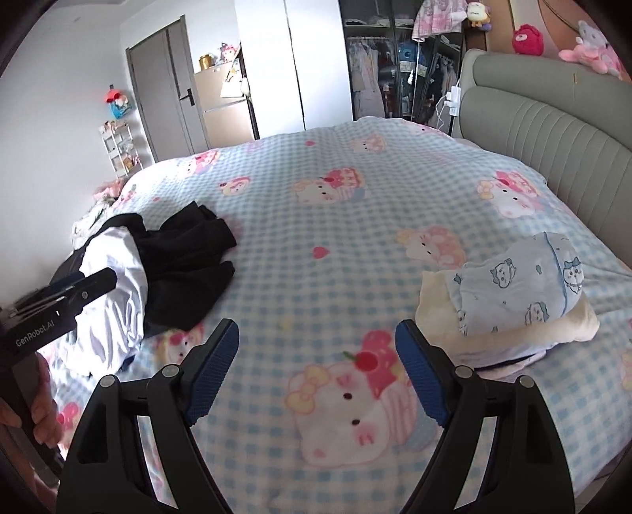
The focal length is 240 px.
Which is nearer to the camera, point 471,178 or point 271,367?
point 271,367

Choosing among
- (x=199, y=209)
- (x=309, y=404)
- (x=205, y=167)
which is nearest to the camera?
(x=309, y=404)

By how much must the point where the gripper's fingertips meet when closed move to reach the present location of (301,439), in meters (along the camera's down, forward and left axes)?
(0.192, 0.108, 0.018)

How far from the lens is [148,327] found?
0.355m

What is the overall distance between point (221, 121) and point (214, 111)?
117mm

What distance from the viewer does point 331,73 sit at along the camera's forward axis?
57.36 inches

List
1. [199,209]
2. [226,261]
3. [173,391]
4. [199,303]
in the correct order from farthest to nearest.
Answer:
[199,209] > [226,261] > [199,303] > [173,391]

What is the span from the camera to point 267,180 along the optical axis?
2.543 ft

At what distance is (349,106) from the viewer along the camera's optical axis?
1640 millimetres

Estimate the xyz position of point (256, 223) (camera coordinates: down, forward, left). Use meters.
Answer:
(-0.085, 0.618, 0.152)

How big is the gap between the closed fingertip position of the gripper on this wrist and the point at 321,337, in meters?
0.242

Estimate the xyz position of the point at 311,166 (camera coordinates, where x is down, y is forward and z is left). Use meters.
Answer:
(-0.312, 0.803, 0.013)

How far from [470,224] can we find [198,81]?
89.34 inches

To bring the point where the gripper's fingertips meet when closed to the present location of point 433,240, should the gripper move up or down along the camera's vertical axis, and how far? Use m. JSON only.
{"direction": "up", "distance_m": 0.071}

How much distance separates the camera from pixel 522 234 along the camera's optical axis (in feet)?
1.260

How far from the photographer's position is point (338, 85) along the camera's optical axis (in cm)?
152.2

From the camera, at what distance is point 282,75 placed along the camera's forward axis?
147.0 cm

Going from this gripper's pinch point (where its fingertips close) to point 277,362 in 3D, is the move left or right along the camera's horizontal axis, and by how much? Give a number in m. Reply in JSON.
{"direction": "left", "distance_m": 0.056}

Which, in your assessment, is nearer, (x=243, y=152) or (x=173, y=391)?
(x=173, y=391)

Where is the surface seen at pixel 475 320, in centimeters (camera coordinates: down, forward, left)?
(7.7, 23.6, -19.2)

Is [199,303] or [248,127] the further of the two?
[248,127]

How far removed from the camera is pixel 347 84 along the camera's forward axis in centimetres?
151.1

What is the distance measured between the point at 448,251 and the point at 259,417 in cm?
45.0

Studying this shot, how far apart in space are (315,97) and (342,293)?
1.757 meters

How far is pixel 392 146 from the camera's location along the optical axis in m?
0.821

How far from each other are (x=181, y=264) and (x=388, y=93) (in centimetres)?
191.2

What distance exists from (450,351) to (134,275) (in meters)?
0.553
